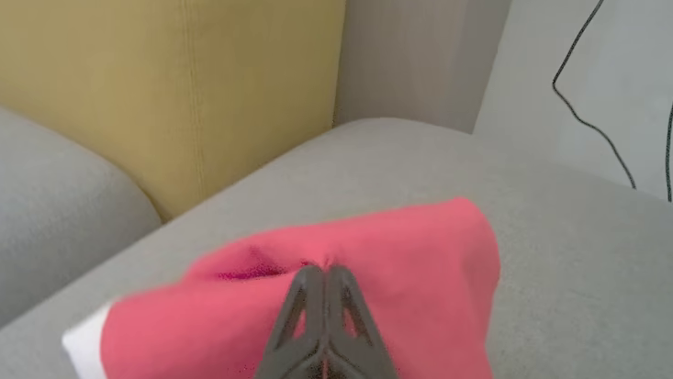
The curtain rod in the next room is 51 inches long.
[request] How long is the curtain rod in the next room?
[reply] 51 inches
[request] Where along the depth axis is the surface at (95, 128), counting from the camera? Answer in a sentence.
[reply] I'd estimate 23.4 inches.
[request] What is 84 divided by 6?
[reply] 84 divided by 6 is 14.
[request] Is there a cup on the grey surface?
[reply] No, there is no cup on the grey surface.
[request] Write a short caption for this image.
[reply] Gripper reaching for cloth on a sofa
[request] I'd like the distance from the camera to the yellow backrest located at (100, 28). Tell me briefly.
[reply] Somewhere near 19.9 inches.
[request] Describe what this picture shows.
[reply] A gripper is at a pinkish-red piece of fabric on a grey upholstered seat, with a yellow cushion behind it and thin dark cords at the upper right.
